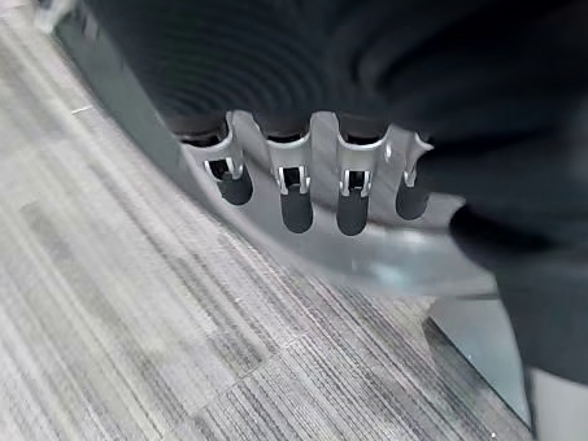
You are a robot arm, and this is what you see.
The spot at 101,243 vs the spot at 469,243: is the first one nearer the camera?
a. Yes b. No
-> b
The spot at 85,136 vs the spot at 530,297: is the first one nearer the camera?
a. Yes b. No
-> b
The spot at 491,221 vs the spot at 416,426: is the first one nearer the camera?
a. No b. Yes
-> b
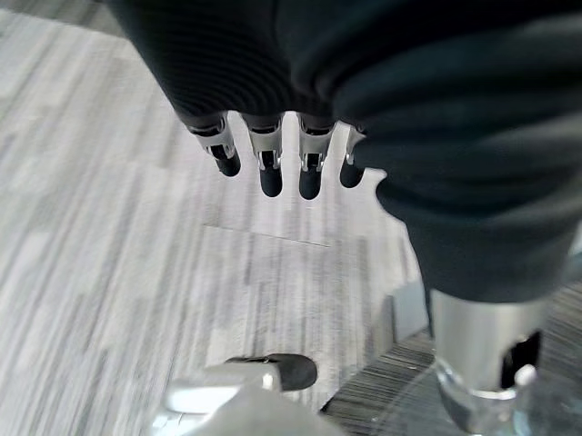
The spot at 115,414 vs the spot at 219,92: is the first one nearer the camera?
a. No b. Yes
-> a
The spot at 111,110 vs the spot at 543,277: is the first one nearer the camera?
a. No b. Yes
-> a
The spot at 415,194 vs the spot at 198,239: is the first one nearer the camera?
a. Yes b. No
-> a
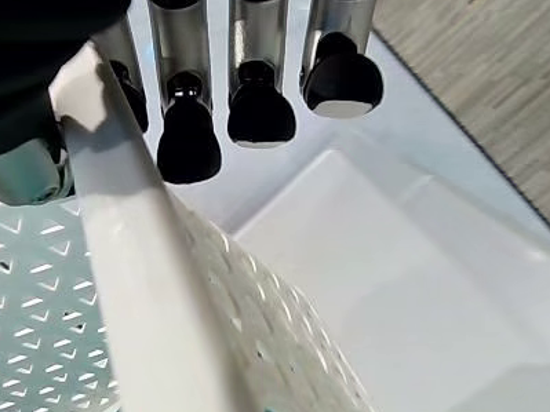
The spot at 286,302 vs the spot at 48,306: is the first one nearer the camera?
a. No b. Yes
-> a
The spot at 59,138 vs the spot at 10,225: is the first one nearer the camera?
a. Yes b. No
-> a
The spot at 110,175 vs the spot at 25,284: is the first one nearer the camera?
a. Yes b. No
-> a
